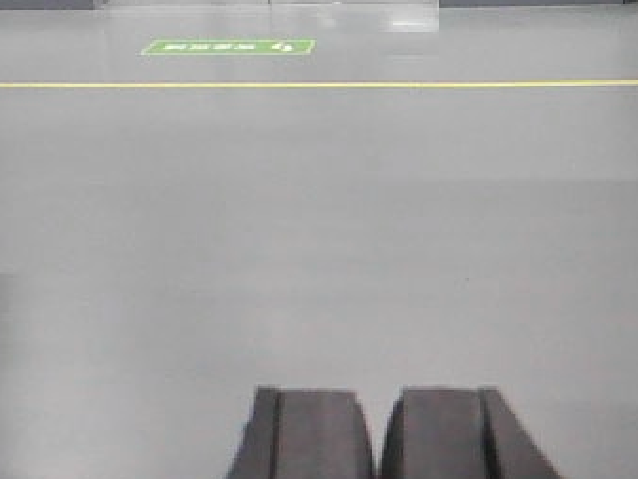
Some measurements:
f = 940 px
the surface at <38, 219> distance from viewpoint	2.55 metres
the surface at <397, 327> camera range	1.94 metres
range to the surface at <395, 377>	1.77 metres
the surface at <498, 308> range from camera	1.99 metres
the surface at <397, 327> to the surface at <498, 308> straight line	0.23 metres
